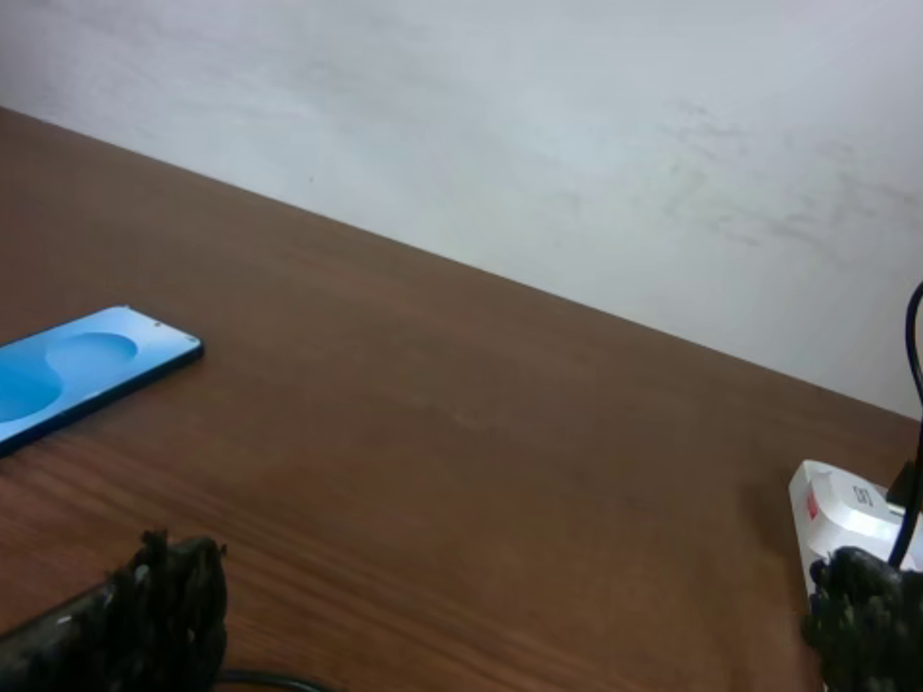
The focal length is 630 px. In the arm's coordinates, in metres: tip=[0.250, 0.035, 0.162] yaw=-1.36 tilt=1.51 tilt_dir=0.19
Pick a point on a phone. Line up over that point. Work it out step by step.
Phone: at (24, 387)
Where the gripper would land: below the image
Error right in the image ≈ -0.236 m
Error up in the image ≈ 0.209 m
Image right, in the arm's axes = (cos(yaw), sin(yaw)) = (cos(-1.36), sin(-1.36)) = (0.209, -0.978)
Image up, in the arm's axes = (-sin(yaw), cos(yaw)) = (0.978, 0.209)
Move = error right · image right + error up · image up = -0.236 · (0.209, -0.978) + 0.209 · (0.978, 0.209) = (0.155, 0.274) m
Goal = tip + move = (0.250, 0.035) + (0.155, 0.274) = (0.405, 0.309) m
Distance to move = √(0.155² + 0.274²) = 0.315 m
Lined up to begin with (within 0.02 m)? 0.315 ≥ 0.02, so no
